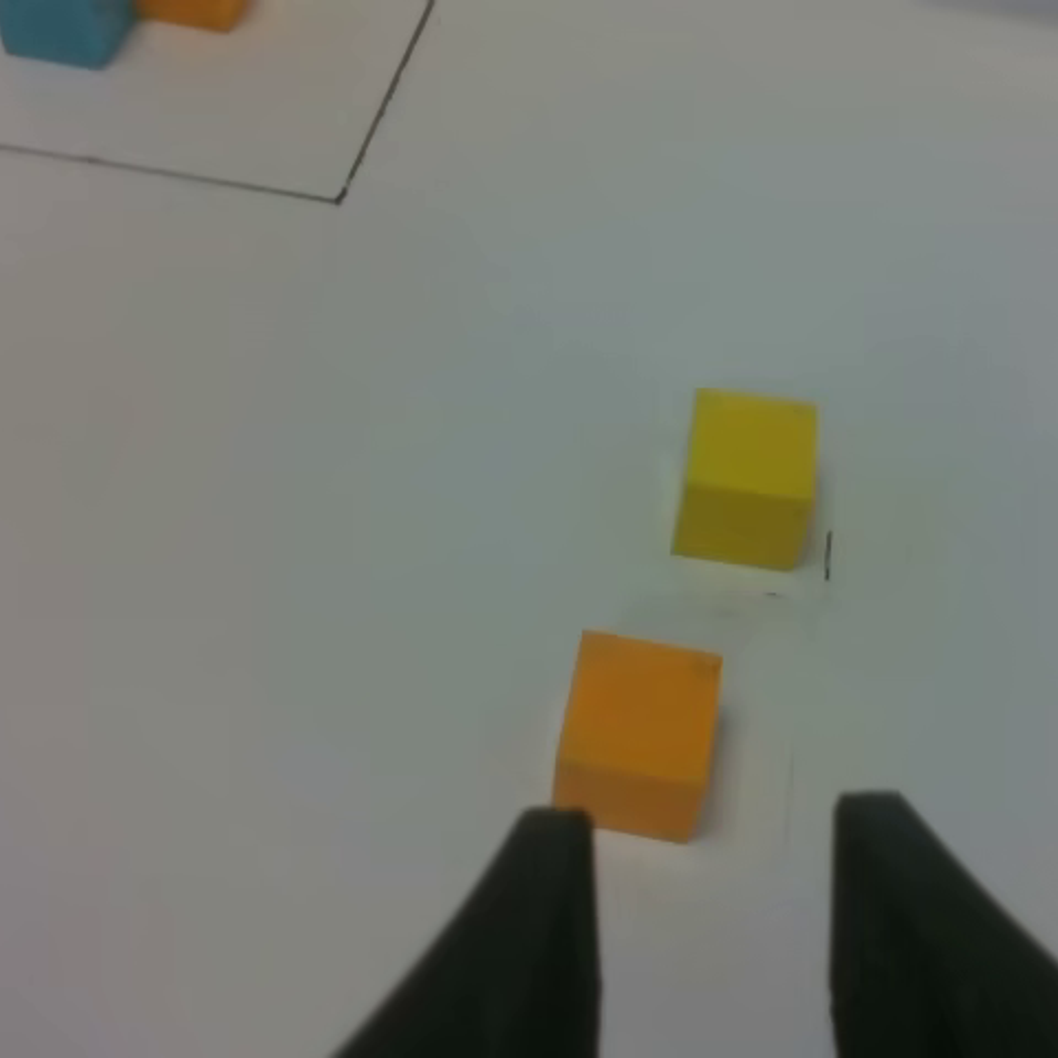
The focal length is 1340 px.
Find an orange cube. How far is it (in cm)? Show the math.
Pixel: (642, 735)
Edges: (621, 833), (656, 642)
Size in pixels = sqrt((656 - 621)^2 + (833 - 642)^2) = 194 px
Real size ≈ 5.5 cm
Depth = focal length * real size / size in pixels = 1340 * 5.5 / 194 = 38.0 cm
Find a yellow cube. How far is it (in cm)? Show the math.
Pixel: (746, 472)
Edges: (738, 563), (763, 395)
Size in pixels = sqrt((763 - 738)^2 + (563 - 395)^2) = 170 px
Real size ≈ 5.5 cm
Depth = focal length * real size / size in pixels = 1340 * 5.5 / 170 = 43.4 cm
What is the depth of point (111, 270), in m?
0.485
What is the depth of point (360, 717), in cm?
38.7
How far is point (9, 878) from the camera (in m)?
0.346
